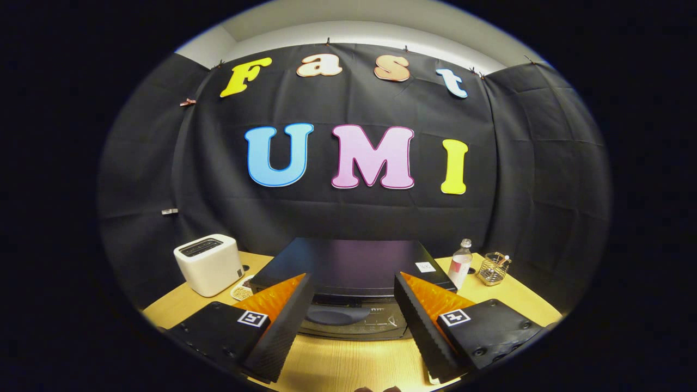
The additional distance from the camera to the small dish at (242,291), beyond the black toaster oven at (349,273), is 10.2cm.
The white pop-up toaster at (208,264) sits 32.2cm from the camera.
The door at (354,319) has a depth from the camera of 18.5cm.
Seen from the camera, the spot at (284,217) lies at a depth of 71.9cm.
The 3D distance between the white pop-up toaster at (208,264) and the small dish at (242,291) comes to 13.3cm.
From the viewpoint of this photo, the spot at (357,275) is 26.5cm away.
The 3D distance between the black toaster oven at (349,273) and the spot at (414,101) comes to 87.2cm.
